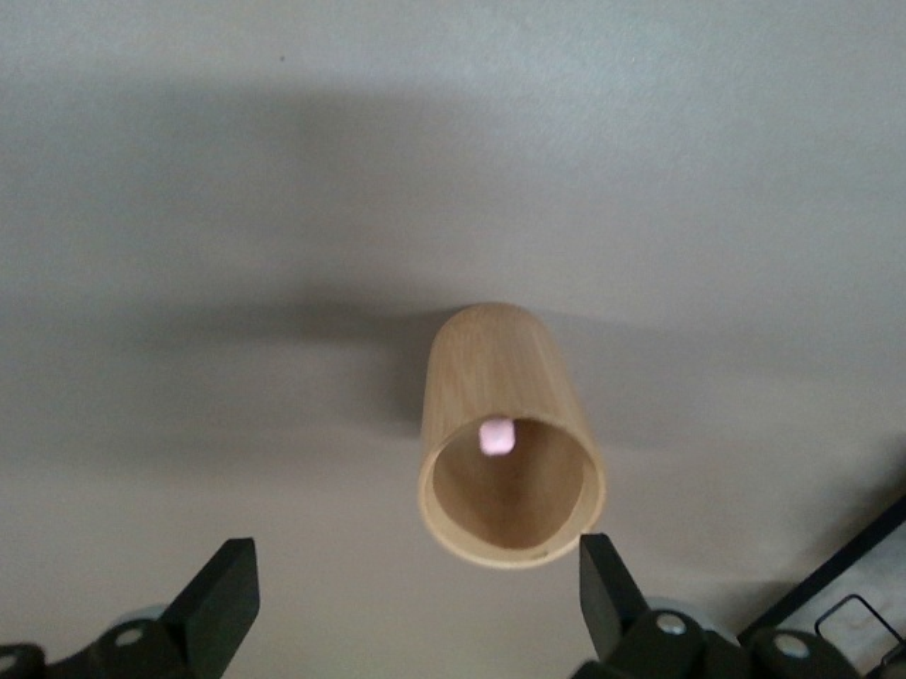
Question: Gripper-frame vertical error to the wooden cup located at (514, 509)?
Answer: down: 3.7 centimetres

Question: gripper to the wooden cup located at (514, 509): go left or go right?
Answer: right

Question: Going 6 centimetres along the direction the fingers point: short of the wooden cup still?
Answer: yes

